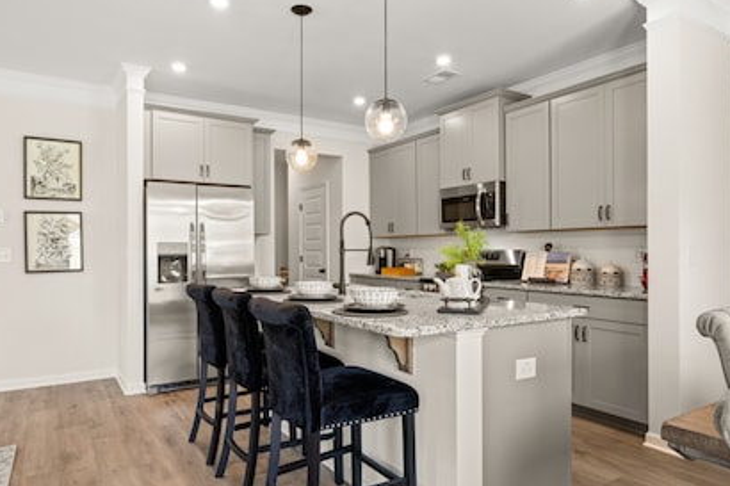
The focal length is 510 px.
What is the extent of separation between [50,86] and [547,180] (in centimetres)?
446

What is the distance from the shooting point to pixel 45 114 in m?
4.53

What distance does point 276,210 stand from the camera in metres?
7.31

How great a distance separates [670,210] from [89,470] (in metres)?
3.70

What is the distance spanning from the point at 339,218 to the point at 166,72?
272cm

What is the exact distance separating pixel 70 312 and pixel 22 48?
231 cm

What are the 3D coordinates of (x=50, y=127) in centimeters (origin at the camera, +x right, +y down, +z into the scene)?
(-288, -106, 456)

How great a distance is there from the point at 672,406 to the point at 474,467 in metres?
1.69

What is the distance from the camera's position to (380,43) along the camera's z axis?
3.84m

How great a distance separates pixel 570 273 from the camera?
4.29m

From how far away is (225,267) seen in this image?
4.72 metres

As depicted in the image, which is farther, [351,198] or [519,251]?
[351,198]

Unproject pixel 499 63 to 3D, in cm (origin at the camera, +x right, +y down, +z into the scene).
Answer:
(112, -151, 430)

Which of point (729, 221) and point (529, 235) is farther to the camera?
point (529, 235)

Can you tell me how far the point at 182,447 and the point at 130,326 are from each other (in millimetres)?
1546

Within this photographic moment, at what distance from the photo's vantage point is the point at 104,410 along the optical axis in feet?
12.7

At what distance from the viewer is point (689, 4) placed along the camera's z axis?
10.2ft

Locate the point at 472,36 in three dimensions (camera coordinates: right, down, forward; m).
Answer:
(0.79, -1.52, 3.76)

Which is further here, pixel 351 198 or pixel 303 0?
pixel 351 198

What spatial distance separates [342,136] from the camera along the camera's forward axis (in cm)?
628

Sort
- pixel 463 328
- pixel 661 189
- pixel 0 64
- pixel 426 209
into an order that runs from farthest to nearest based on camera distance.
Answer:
pixel 426 209 → pixel 0 64 → pixel 661 189 → pixel 463 328

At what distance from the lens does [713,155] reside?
3.27m

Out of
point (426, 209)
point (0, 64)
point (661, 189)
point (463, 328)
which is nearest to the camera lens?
point (463, 328)
